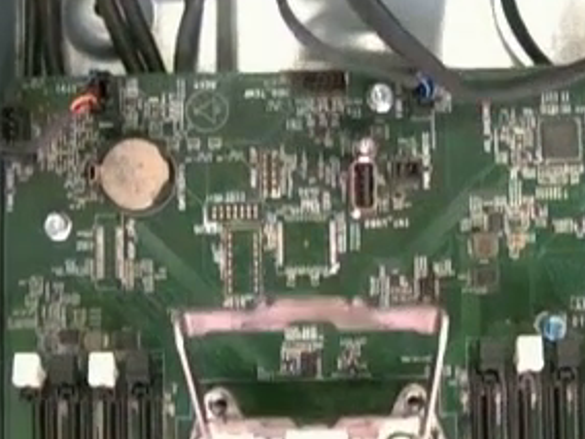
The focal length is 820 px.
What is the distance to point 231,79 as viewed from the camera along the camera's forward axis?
0.241m

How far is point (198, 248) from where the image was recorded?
0.778 ft

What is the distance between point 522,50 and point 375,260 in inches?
3.04

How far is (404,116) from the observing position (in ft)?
0.780

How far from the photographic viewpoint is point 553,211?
23.4 cm

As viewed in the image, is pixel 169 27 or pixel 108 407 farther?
pixel 169 27

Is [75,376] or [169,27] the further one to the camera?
[169,27]

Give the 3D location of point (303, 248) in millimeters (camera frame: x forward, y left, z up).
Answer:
(236, -3, -8)

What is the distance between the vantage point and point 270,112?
9.43 inches

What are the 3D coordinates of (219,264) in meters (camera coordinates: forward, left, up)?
(0.236, 0.021, -0.013)

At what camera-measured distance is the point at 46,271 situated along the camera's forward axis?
0.238m

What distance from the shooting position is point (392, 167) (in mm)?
235

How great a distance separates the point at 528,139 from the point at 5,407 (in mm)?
169

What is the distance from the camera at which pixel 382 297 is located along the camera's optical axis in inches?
9.19

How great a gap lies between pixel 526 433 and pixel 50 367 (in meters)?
0.132

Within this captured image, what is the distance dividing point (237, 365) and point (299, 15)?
4.24 inches
